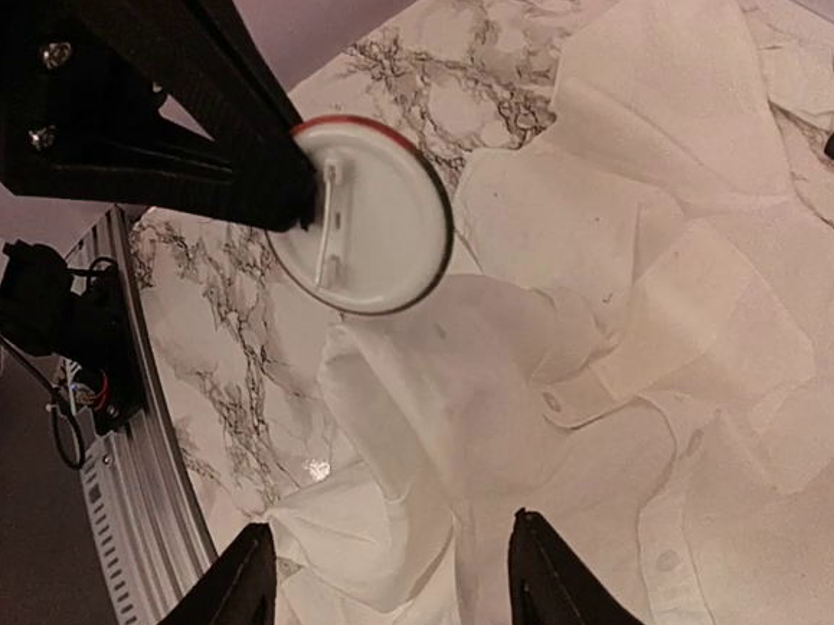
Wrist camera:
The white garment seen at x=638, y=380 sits 19 cm from the gripper's fingertips.
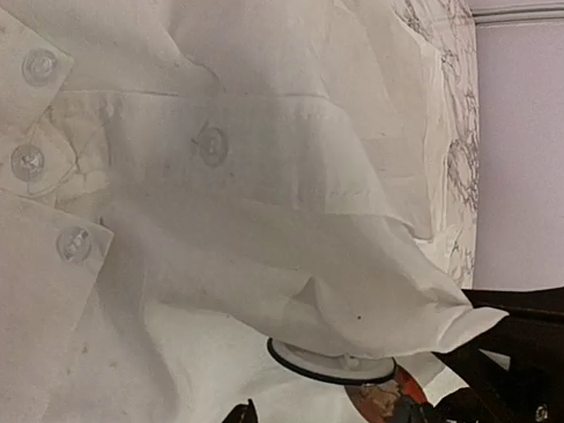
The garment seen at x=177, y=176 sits 9 cm from the gripper's fingertips.
